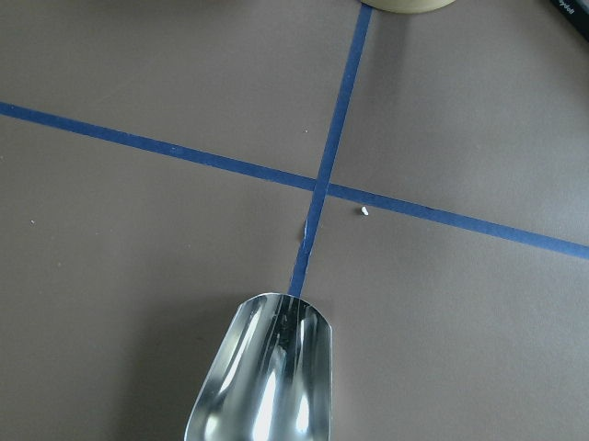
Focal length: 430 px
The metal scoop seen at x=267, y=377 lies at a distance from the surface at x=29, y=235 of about 0.216 m.
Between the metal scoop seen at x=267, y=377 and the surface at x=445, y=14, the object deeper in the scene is the surface at x=445, y=14.
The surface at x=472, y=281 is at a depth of 0.332 m.
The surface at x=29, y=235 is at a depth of 0.335 m.
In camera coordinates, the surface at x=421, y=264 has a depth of 0.333 m.
